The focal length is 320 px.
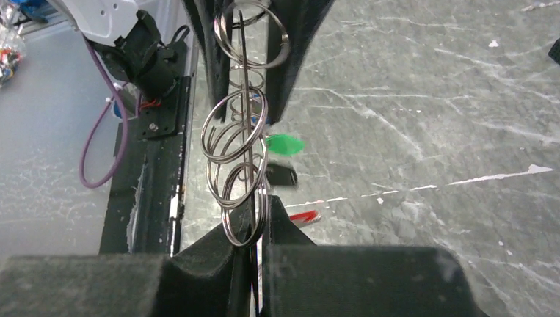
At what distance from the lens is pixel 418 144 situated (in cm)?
38.4

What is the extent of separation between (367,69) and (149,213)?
36.8cm

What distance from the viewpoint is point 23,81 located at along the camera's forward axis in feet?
2.236

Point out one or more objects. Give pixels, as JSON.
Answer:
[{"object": "keys", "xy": [282, 144]}]

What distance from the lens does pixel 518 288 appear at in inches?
11.70

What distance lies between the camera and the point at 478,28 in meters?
0.432

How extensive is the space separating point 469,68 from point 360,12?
18.9 centimetres

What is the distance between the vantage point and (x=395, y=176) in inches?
14.75

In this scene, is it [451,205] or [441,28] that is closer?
[451,205]

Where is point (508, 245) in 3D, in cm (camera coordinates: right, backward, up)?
(22.5, -31.4, -8.6)

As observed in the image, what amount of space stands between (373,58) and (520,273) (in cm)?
31.1

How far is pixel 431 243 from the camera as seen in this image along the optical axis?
0.333 meters

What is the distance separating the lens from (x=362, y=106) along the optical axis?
42.8 cm

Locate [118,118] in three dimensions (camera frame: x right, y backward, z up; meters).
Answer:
(-0.279, -0.544, 0.069)

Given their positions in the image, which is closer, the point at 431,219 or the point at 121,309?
the point at 121,309

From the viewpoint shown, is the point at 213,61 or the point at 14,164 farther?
the point at 14,164

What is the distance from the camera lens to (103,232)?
446 mm

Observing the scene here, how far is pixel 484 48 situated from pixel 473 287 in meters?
0.300
